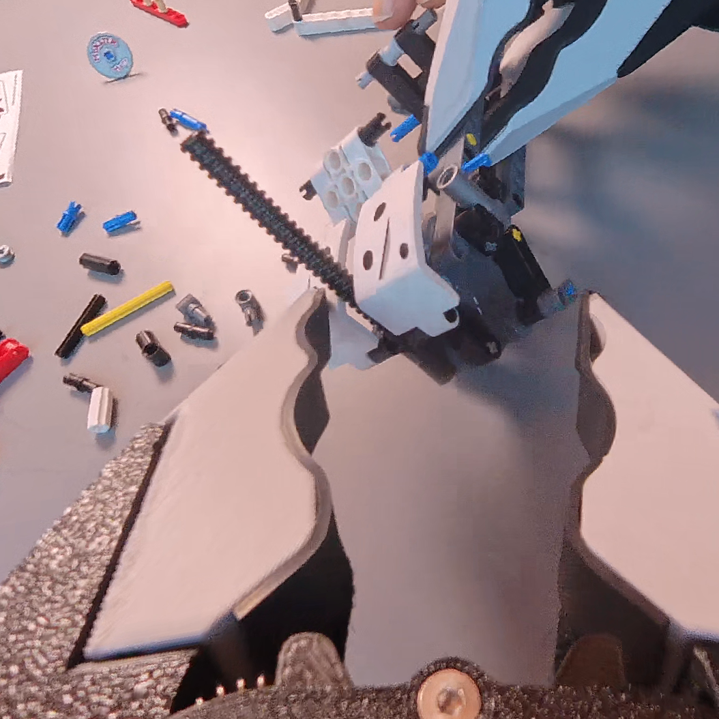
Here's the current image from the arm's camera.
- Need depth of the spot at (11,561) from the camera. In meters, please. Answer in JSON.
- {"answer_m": 0.219}
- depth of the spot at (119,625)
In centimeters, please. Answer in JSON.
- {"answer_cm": 6.9}
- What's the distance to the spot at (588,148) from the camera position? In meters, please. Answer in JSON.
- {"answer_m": 0.245}
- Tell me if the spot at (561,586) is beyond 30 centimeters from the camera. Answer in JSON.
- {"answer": false}
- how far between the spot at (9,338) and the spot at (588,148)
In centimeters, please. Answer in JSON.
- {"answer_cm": 26.9}
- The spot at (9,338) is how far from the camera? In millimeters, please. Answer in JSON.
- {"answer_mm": 265}
